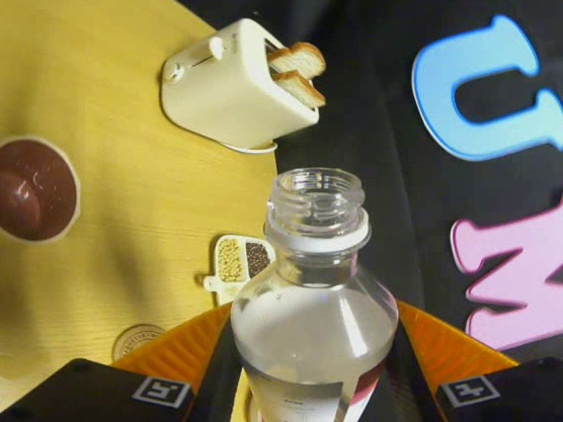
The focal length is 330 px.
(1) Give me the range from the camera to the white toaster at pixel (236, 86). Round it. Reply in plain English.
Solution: The white toaster at pixel (236, 86) lies at roughly 15 inches from the camera.
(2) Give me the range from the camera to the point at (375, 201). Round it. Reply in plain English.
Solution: The point at (375, 201) lies at roughly 24 inches from the camera.
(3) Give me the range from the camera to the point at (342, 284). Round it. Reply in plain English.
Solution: The point at (342, 284) lies at roughly 4 inches from the camera.
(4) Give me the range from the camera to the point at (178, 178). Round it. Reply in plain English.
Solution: The point at (178, 178) lies at roughly 18 inches from the camera.
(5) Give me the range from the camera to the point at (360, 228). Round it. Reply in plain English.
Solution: The point at (360, 228) lies at roughly 4 inches from the camera.
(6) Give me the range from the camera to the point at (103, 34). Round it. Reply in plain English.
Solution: The point at (103, 34) lies at roughly 15 inches from the camera.
